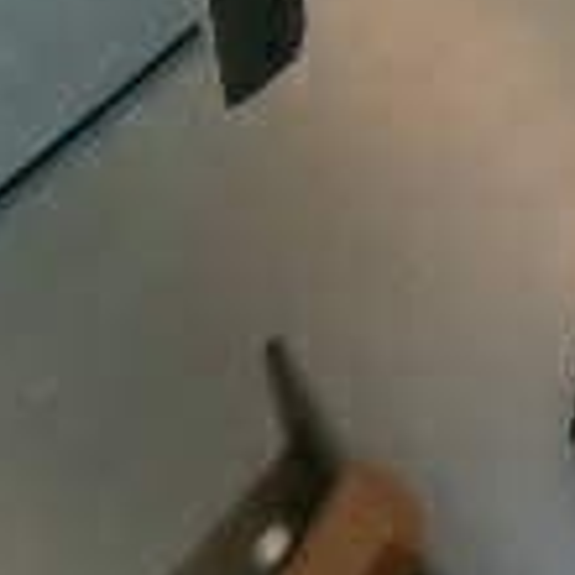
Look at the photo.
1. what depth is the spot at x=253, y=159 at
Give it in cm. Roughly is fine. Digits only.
40
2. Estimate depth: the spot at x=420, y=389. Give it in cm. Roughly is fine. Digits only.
35
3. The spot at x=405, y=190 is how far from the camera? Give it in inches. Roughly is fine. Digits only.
15
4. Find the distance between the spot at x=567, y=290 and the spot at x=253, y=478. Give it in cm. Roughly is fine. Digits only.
15
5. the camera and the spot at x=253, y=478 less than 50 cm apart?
Yes.
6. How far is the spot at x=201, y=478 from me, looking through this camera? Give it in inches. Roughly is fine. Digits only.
13
